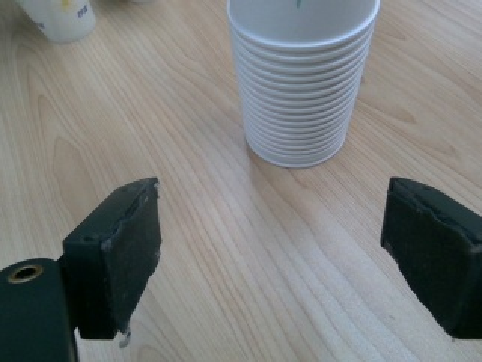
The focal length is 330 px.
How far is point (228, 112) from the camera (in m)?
0.25
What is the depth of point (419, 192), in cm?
8.5
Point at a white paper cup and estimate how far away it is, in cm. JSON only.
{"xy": [65, 18], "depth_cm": 30.8}
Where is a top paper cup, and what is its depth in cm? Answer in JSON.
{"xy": [297, 26], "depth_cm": 13.4}
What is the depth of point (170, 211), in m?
0.21
